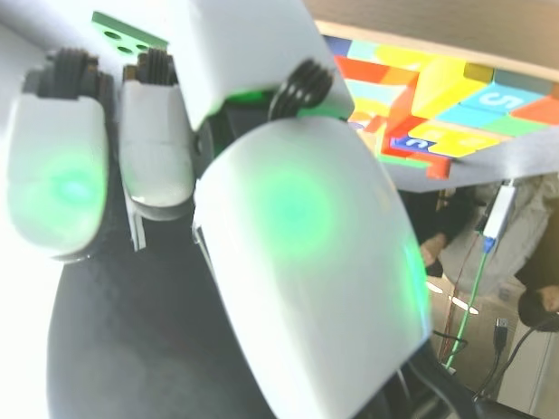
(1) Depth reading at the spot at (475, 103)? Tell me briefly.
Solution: About 15.9 centimetres.
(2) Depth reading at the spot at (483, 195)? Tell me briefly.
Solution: About 111.4 centimetres.
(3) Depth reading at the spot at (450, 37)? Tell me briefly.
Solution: About 12.7 centimetres.
